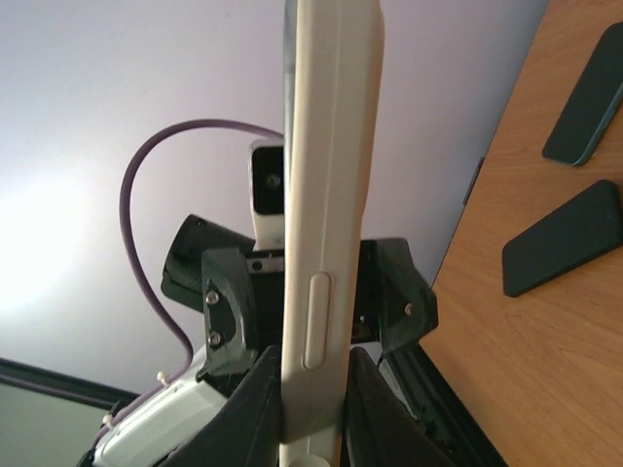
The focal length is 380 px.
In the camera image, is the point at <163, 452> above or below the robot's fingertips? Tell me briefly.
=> The point at <163, 452> appears below the robot's fingertips in the camera image.
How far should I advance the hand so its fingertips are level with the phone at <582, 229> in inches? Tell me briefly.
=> Around 9.6 inches forward.
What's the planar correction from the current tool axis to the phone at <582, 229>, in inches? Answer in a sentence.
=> The gripper should go 9.7 inches to the right and 3.4 inches down.
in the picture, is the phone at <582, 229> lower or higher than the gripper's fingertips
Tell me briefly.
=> The phone at <582, 229> is higher in the picture.
